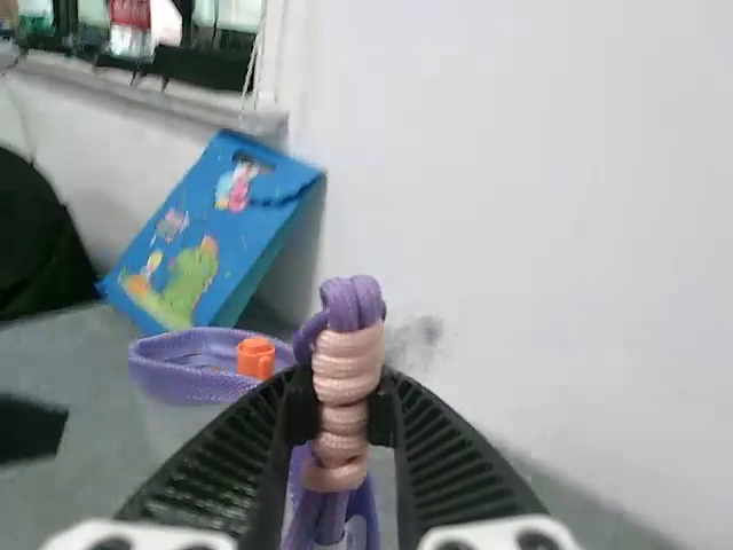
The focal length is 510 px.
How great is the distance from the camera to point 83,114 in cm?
95.8

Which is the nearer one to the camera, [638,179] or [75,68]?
[638,179]

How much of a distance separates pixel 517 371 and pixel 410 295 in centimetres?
13.6

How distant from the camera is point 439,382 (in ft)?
1.808

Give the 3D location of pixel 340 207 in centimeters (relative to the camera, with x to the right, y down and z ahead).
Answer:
(-4.3, -7.9, 59.7)

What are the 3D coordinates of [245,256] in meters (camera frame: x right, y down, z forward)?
(-0.148, -0.022, 0.578)

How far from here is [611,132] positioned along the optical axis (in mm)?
409

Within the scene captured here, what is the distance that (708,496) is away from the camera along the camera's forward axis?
40.6cm

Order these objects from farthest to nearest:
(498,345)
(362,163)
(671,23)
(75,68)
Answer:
(75,68), (362,163), (498,345), (671,23)

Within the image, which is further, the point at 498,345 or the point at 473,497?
the point at 498,345

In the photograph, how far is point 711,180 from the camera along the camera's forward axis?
1.217ft

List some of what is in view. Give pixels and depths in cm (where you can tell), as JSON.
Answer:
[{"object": "plain white wall", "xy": [515, 172], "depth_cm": 46.1}, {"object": "purple-and-pink braided pull cord", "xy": [344, 379]}]

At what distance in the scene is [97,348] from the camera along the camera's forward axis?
565 millimetres

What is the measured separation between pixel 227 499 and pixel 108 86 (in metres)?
0.910

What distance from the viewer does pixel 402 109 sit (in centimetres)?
52.6

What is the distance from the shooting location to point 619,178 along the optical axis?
0.410 metres

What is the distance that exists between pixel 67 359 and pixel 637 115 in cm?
58.0

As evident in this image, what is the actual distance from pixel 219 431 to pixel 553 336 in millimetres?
411
